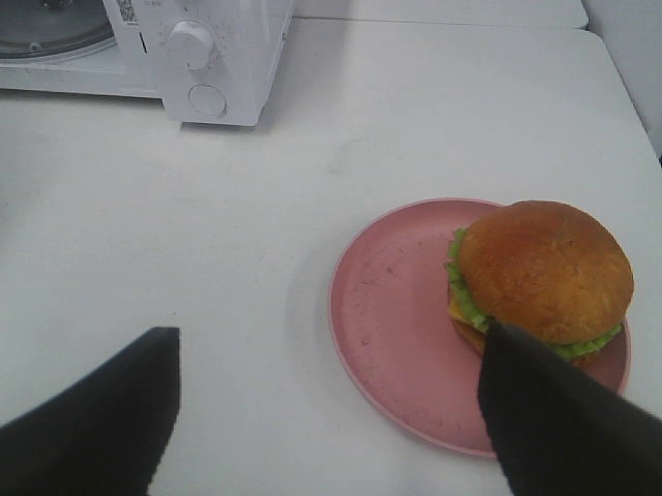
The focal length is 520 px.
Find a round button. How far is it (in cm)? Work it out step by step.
Pixel: (191, 47)
Edge pixels: (182, 64), (201, 25)
Apparent size = √((201 − 182)² + (64 − 25)²) = 43 px
Real size ≈ 3.7 cm
Distance from the camera = focal length × real size / apparent size = 520 × 3.7 / 43 = 44.7 cm
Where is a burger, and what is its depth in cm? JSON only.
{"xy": [539, 268], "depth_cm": 30.0}
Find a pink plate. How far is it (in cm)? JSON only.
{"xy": [412, 366], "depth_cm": 36.6}
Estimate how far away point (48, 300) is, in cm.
41.3
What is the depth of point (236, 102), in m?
0.499
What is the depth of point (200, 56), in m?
0.444
